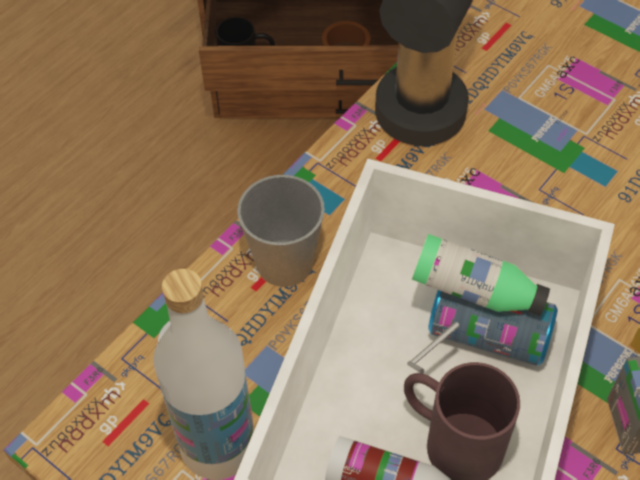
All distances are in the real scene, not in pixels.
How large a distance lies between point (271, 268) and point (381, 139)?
9.91 inches

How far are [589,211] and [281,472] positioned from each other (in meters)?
0.47

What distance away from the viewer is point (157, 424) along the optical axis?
106.3cm

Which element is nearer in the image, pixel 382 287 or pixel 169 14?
pixel 382 287

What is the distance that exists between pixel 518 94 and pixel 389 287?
0.33m

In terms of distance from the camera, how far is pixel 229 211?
2.17 meters

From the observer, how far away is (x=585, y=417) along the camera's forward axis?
106.1 centimetres

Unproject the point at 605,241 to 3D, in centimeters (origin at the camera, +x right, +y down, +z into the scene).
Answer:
(28.3, 0.1, 103.8)

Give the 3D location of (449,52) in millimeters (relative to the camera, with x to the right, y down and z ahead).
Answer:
(145, -210, 1174)

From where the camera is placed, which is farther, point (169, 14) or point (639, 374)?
point (169, 14)

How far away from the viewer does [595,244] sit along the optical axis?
42.09 inches

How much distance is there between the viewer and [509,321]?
105.0cm

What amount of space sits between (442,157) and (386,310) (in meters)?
0.23

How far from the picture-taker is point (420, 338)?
3.647 ft

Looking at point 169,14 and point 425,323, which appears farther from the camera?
point 169,14

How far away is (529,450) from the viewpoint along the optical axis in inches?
40.90

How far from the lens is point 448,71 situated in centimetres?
120.4
